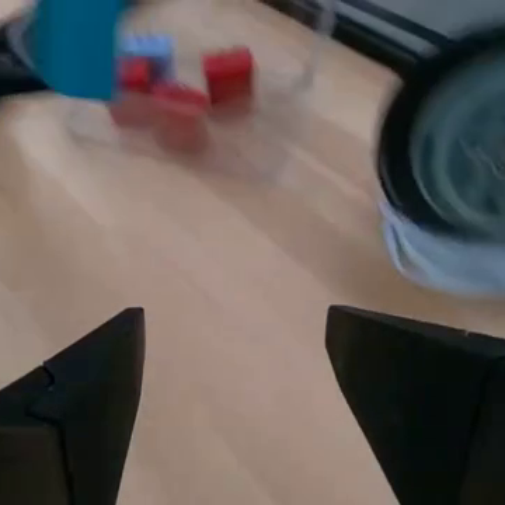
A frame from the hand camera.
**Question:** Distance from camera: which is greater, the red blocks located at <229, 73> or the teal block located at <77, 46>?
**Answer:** My answer is the red blocks.

